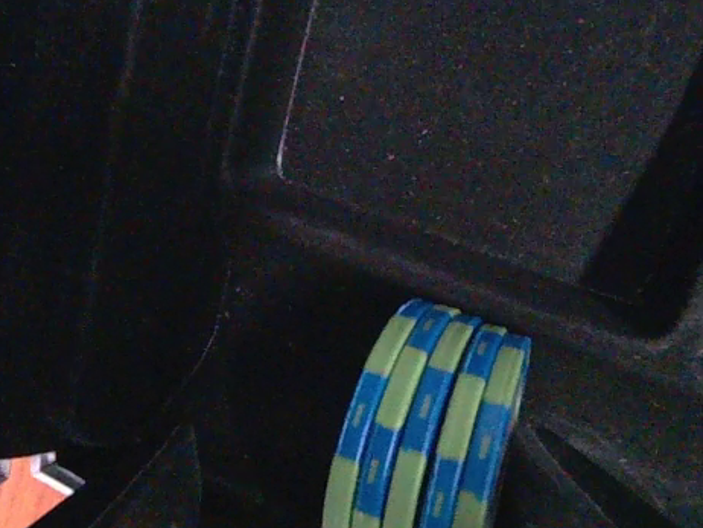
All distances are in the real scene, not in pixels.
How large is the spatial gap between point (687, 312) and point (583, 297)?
0.014 m

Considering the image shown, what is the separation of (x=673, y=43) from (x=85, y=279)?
8.8cm

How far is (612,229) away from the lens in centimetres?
8.7

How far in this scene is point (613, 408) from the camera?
0.284 ft

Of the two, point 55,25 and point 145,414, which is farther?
point 145,414

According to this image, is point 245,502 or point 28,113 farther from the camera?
point 245,502

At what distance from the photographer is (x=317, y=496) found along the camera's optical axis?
98mm

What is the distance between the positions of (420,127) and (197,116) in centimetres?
3.4

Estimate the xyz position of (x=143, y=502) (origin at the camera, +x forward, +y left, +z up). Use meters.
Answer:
(0.073, 0.025, -0.029)

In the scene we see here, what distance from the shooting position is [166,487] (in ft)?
0.265

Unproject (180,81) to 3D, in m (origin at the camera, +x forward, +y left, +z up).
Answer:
(0.083, 0.024, 0.026)

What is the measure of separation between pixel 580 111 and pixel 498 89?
0.012 m

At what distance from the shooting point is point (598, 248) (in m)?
0.088

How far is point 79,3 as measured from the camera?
7.3 cm

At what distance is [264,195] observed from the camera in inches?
3.78

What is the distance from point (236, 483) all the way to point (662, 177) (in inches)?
3.23

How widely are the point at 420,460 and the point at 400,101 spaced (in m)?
0.053

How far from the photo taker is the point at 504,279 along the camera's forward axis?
8.8cm

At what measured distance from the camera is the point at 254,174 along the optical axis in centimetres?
9.9

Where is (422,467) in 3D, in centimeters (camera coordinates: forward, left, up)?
(7.2, -0.9, -2.5)
